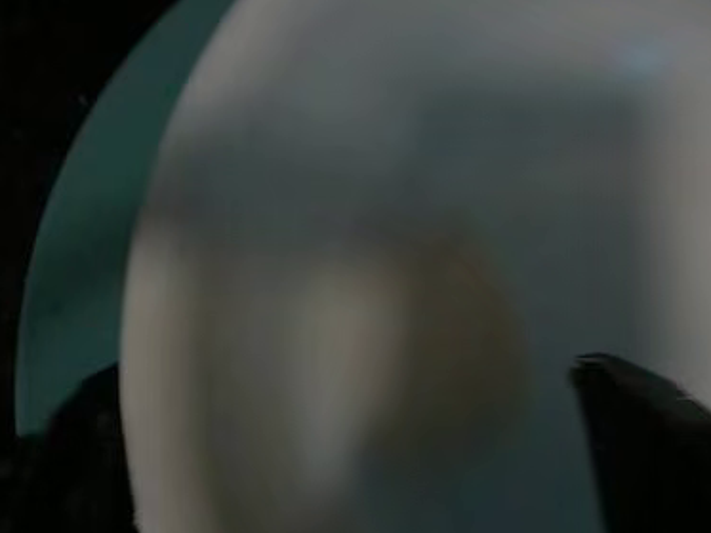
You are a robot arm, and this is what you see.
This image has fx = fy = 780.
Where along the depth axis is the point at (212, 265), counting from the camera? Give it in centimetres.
about 10.0 centimetres

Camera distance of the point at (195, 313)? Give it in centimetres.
about 9.6 centimetres

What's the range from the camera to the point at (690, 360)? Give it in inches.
about 5.0 inches

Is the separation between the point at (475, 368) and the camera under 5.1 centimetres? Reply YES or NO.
NO

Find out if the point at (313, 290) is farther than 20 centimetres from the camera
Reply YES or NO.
NO

